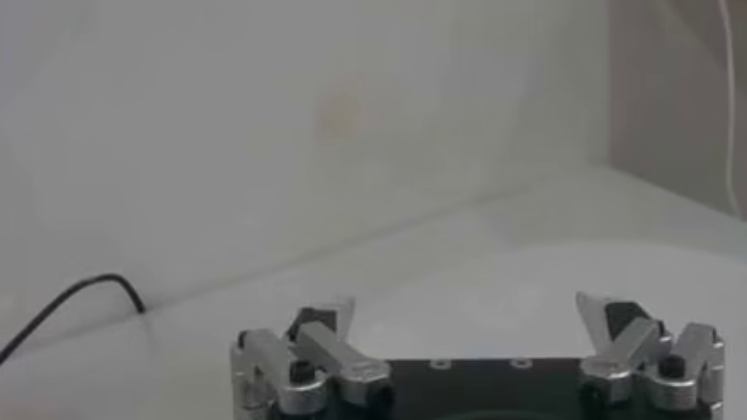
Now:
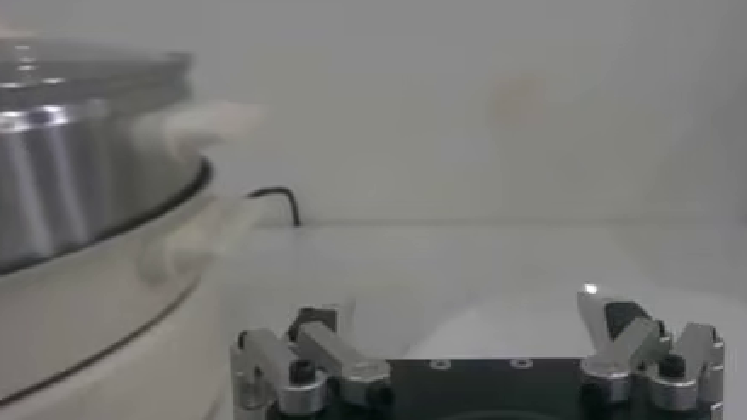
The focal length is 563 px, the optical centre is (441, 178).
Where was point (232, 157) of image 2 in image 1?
[39, 260]
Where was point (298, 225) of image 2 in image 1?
[143, 311]
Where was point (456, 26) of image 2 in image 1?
[246, 50]
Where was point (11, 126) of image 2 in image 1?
out of view
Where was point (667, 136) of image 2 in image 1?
[497, 103]
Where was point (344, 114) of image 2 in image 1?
[155, 176]
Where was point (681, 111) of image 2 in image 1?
[501, 74]
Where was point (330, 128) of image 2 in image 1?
[144, 195]
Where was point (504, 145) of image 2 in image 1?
[338, 158]
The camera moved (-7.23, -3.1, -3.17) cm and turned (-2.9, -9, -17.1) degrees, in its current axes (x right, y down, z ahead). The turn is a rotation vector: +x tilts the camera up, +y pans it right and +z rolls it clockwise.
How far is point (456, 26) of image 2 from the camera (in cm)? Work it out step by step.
In image 1: (246, 50)
Lens distortion: small
Corrected for the turn = (246, 50) rotated by (2.9, 9, 17.1) degrees = (386, -13)
Disparity in x = 386 - 456 = -70 px
Pixels from centre = 386 - 441 = -55 px
Depth = (focal length * move right - pixels from centre * move ahead) / disparity = (563 * (-7.23) - (-55) * (-3.17)) / (-70) = (-4070.49 - 174.35) / (-70) = -4244.84 / (-70) = 60.6 cm
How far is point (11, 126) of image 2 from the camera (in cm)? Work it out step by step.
In image 1: out of view, so can't triangulate
Estimated depth: about 22.0 cm
